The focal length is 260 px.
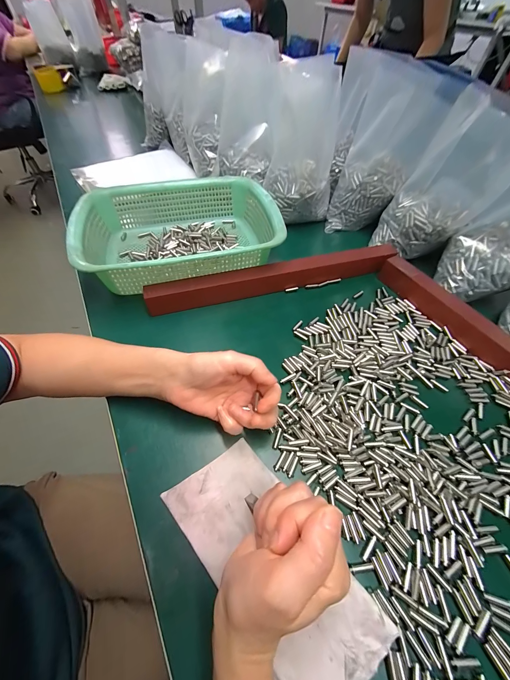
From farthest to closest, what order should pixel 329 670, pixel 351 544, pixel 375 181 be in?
1. pixel 375 181
2. pixel 351 544
3. pixel 329 670

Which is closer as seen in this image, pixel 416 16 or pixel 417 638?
pixel 417 638

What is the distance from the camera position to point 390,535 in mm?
228

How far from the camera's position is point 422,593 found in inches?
8.11

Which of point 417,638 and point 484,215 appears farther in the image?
point 484,215

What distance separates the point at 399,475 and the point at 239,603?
7.46 inches

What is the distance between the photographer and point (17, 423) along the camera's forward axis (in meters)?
0.581

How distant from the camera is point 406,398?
308mm

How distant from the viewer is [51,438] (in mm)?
612

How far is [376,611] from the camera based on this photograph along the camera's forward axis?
194 millimetres

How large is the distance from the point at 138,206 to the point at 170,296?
0.366m

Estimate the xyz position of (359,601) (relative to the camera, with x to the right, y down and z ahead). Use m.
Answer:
(0.080, 0.200, 0.199)

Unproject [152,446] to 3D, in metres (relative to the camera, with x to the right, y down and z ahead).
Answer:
(-0.110, 0.113, 0.271)

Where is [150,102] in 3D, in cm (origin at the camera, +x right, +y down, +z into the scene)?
(-27.5, -62.1, 66.3)

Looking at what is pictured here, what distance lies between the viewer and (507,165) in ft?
1.073

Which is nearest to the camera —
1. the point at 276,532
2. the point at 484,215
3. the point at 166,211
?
the point at 276,532

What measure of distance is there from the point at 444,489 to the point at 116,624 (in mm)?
401

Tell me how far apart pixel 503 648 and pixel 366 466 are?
0.139 metres

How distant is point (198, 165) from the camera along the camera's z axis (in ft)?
1.970

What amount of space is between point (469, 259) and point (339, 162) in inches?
12.15

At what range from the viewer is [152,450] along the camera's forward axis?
26.8 cm

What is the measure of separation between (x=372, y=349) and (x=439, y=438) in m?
0.122
